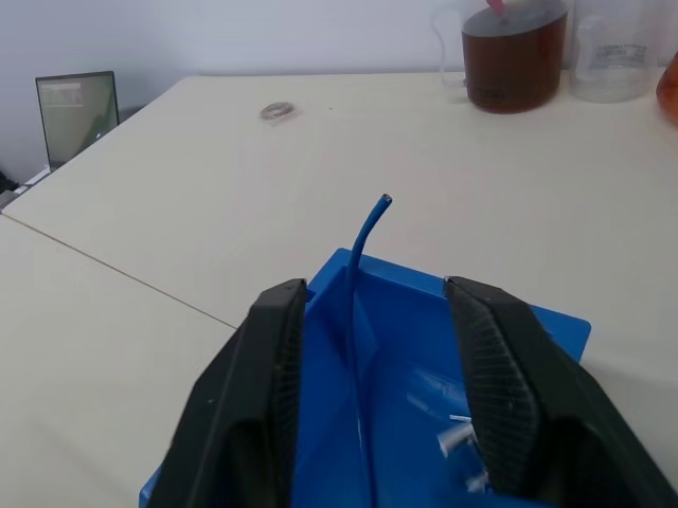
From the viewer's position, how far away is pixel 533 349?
0.217 feet

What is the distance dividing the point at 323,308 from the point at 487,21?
36.1 centimetres

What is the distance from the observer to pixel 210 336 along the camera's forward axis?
33.3 cm

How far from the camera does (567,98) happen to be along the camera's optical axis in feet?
1.400

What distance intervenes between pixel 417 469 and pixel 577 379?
0.174m

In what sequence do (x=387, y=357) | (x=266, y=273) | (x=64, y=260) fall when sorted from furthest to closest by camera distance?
(x=64, y=260)
(x=266, y=273)
(x=387, y=357)

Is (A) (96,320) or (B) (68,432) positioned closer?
(B) (68,432)

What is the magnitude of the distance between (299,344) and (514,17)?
437mm

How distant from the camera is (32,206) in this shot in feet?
2.038

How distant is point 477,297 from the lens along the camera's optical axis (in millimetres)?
81

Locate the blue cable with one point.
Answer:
[372,219]

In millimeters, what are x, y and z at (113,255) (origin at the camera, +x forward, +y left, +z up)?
(464, 245, -2)

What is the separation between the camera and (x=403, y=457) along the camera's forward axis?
215 mm

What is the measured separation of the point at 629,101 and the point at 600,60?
4.9 cm

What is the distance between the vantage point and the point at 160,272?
41.4 centimetres

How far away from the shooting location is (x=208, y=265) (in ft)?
1.311

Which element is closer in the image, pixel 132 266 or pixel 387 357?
pixel 387 357

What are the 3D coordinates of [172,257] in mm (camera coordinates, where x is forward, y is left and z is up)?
(427, 165, -4)
